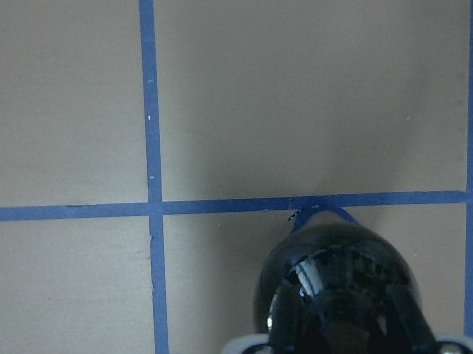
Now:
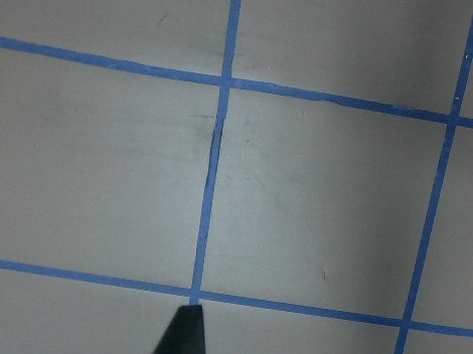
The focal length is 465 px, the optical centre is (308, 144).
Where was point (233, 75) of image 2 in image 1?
out of view
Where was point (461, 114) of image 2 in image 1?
[165, 197]
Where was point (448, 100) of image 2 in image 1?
[140, 181]
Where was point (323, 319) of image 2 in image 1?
out of view
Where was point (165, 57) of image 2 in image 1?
out of view
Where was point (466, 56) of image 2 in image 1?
[148, 118]
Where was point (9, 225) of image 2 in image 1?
out of view
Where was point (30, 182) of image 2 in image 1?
out of view
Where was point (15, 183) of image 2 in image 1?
out of view
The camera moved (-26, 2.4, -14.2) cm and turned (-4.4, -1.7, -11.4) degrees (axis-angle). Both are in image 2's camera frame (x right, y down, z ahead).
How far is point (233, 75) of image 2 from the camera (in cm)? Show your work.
Match in image 1: out of view, so can't triangulate
Depth ≈ 47.7 cm
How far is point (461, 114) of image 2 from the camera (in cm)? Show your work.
Match in image 1: (165, 197)
Lens distortion: small
Corrected for the turn = (165, 197) rotated by (4.4, 1.7, 11.4) degrees = (176, 133)
Disparity in x = 176 - 461 = -285 px
Pixels from centre = 176 - 308 = -132 px
Depth = (focal length * move right - pixels from centre * move ahead) / disparity = (465 * (-26) - (-132) * (-14.2)) / (-285) = (-12090 - 1874.4) / (-285) = -13964.4 / (-285) = 49.0 cm
